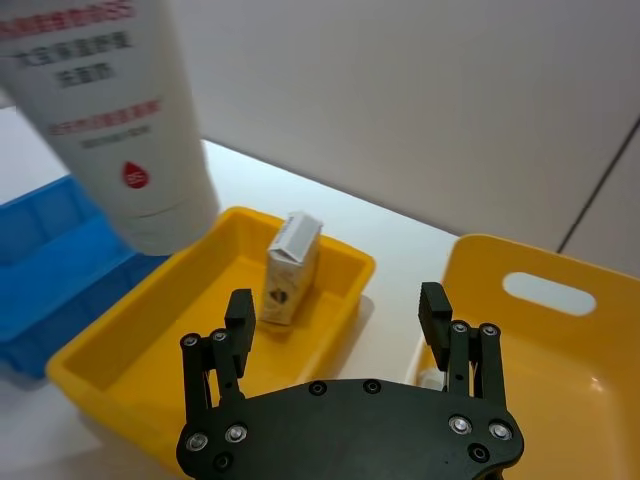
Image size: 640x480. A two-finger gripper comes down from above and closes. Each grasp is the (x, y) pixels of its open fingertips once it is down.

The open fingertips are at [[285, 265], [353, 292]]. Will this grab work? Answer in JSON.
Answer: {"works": false, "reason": "finger_hits_object"}

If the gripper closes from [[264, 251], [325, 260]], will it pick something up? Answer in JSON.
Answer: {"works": true}

